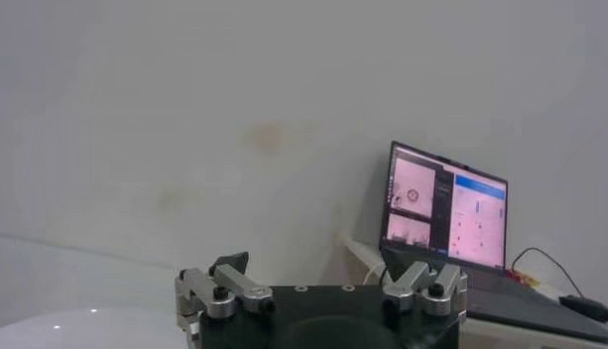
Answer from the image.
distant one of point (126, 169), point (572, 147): Point (572, 147)
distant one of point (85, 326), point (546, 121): Point (546, 121)
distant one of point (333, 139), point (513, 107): Point (513, 107)
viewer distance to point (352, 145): 30.3 inches
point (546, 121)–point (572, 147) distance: 5.1 inches
